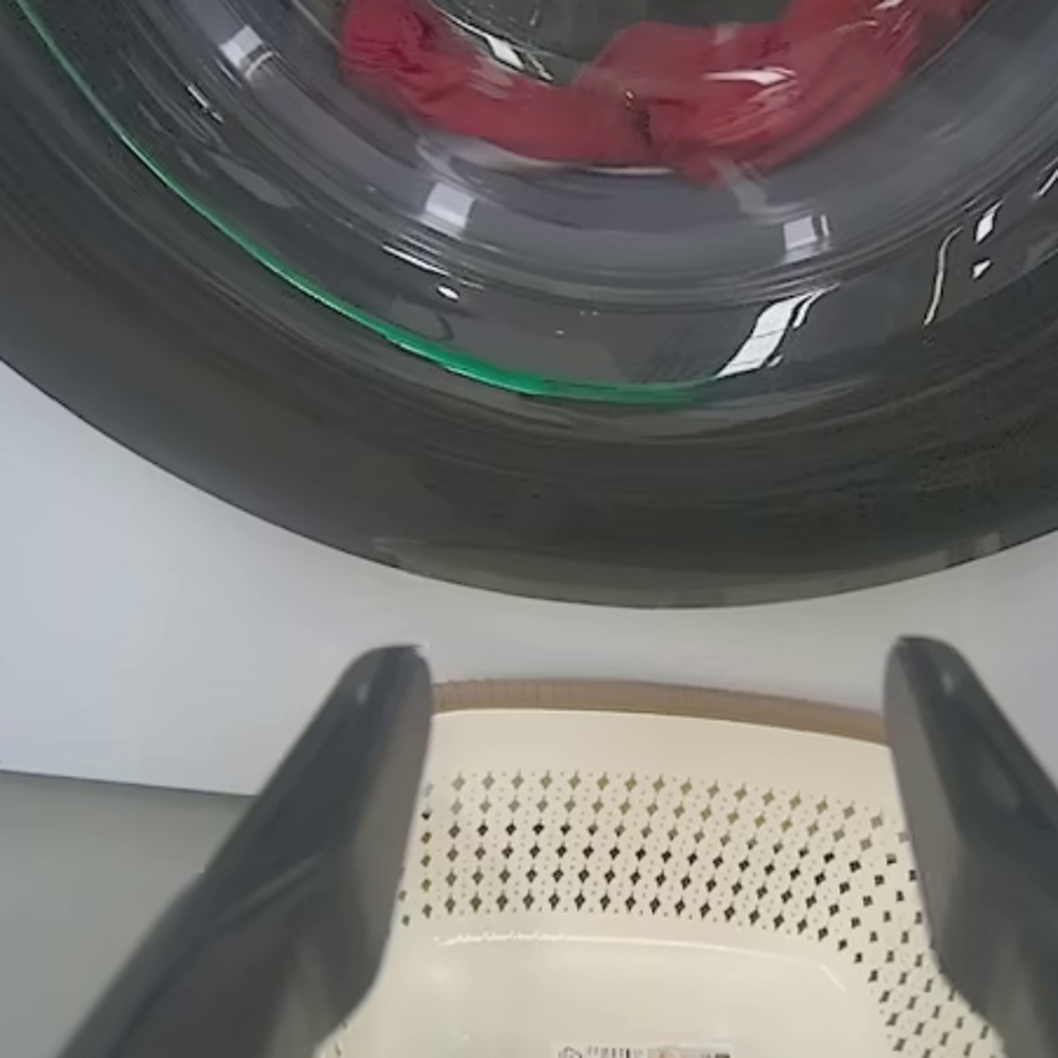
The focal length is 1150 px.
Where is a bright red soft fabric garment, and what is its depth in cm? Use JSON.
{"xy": [711, 102], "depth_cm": 37.5}
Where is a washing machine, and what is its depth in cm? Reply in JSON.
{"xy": [545, 172], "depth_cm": 37.7}
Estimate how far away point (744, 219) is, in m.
0.366
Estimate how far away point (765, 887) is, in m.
0.516
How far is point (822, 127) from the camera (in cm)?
36.7
